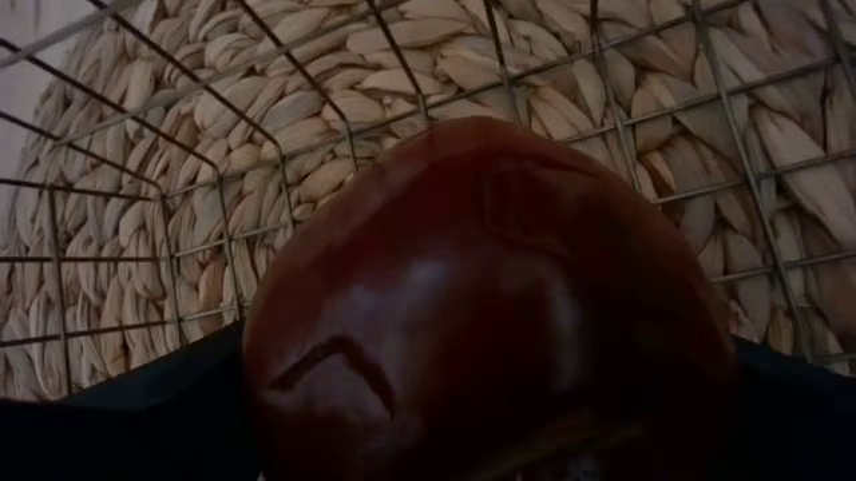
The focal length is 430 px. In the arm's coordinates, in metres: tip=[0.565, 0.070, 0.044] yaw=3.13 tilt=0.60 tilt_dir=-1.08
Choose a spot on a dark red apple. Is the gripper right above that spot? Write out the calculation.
Dark red apple: at (495, 307)
Where the gripper would land: (470, 319)
Gap right in the picture ≈ 0.015 m
Gap up in the picture ≈ 0.001 m
Picture right, in the arm's axes = (cos(yaw), sin(yaw)) = (cos(3.13), sin(3.13)) = (-1.000, 0.012)
Picture up, in the arm's axes = (-sin(yaw), cos(yaw)) = (-0.012, -1.000)
Move = gap right × picture right + gap up × picture up = 0.015 × (-1.000, 0.012) + 0.001 × (-0.012, -1.000) = (-0.015, -0.001) m
New position = tip + move = (0.565, 0.070) + (-0.015, -0.001) = (0.550, 0.069) m
Distance to move = √((-0.015)² + (-0.001)²) = 0.015 m
Lined up (within 0.02 m)? 0.015 < 0.02, so yes
